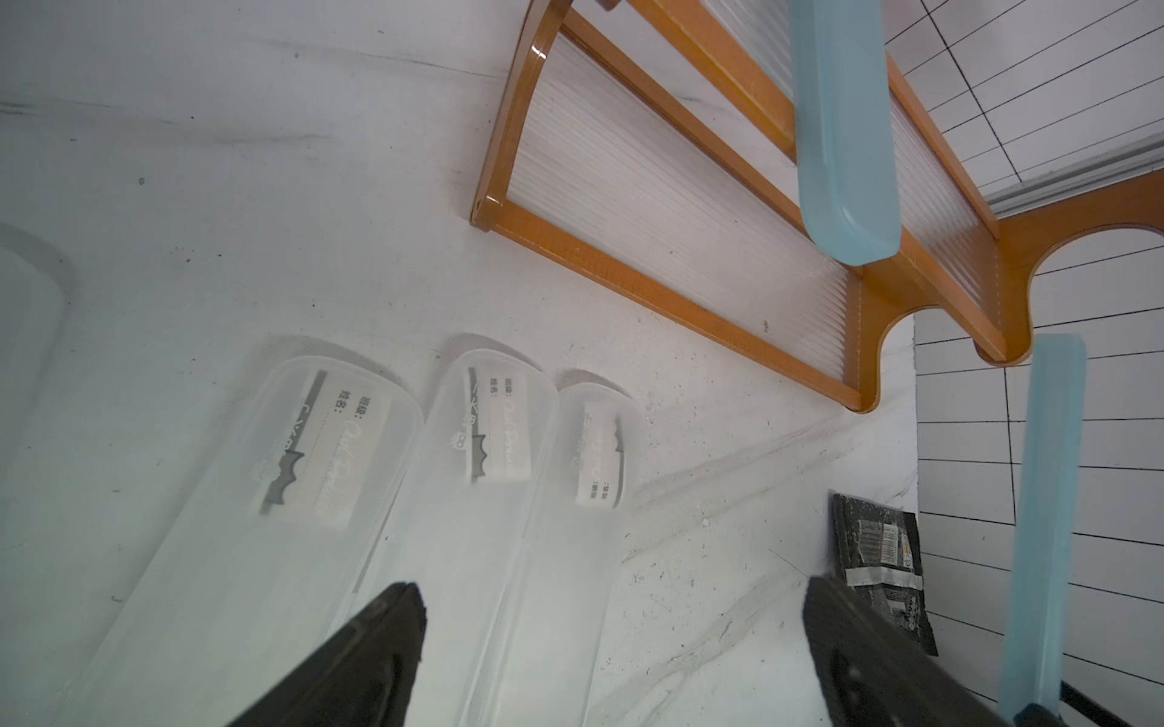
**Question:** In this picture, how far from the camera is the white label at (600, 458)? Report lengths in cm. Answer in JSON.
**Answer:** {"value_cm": 29.6}

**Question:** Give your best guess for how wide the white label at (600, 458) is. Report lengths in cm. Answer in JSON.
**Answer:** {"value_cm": 3.2}

